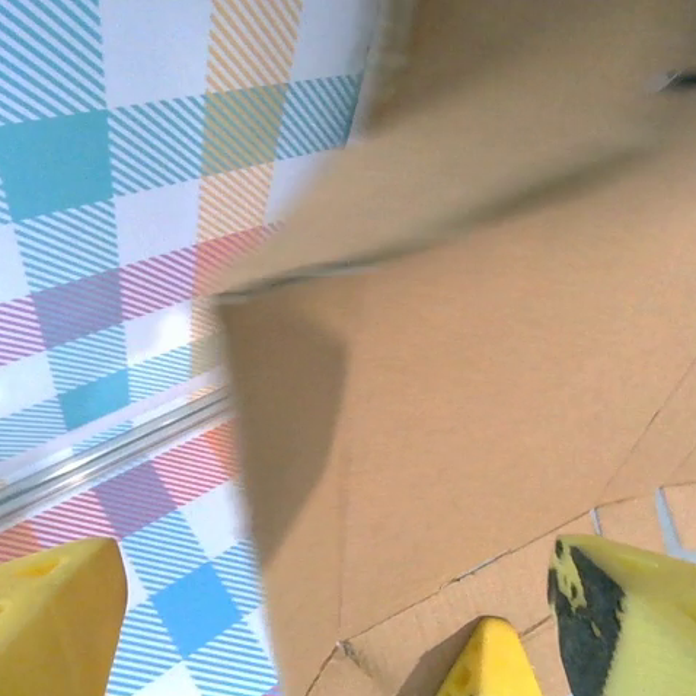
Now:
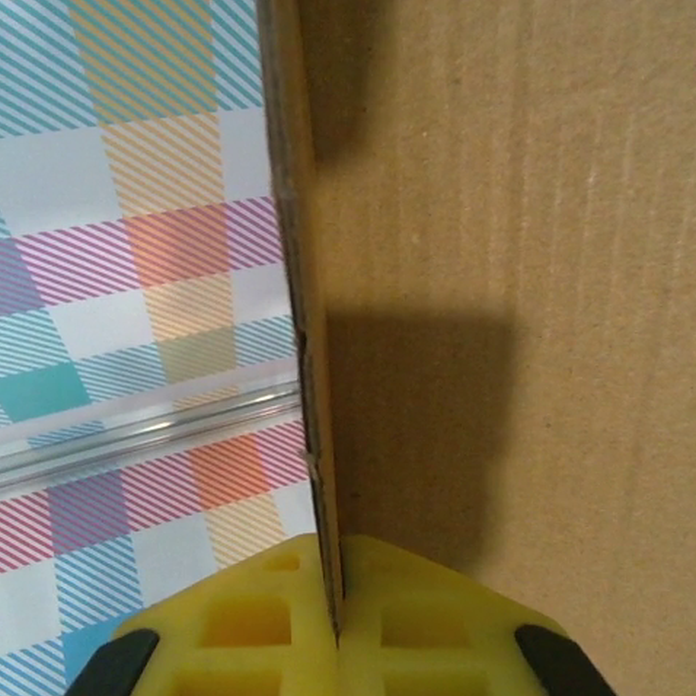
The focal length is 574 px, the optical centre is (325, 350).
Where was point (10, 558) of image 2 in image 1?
hidden
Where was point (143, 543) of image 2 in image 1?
[192, 513]
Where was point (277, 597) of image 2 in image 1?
on the gripper
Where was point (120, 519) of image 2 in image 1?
[165, 498]
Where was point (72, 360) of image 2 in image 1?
[127, 366]
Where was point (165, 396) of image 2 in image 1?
[184, 390]
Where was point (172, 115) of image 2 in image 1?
[247, 167]
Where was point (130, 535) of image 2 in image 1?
[178, 509]
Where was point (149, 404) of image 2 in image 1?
[171, 399]
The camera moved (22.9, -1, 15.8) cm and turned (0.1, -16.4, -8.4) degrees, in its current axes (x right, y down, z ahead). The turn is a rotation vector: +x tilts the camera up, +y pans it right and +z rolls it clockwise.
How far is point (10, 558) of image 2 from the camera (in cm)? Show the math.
Same point in image 1: hidden, so can't triangulate
Depth ~ 65.1 cm
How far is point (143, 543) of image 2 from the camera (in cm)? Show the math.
Same point in image 1: (192, 513)
Lens distortion: small
Corrected for the turn = (192, 513) rotated by (-0.1, 16.4, 8.4) degrees = (336, 501)
Parallax in x = 336 - 143 = 193 px
Pixels from centre = 336 - 325 = 11 px
Depth = (focal length * move right - pixels from centre * move ahead) / parallax = (574 * 22.9 - 11 * 15.8) / 193 = (13144.6 - 173.8) / 193 = 12970.8 / 193 = 67.2 cm
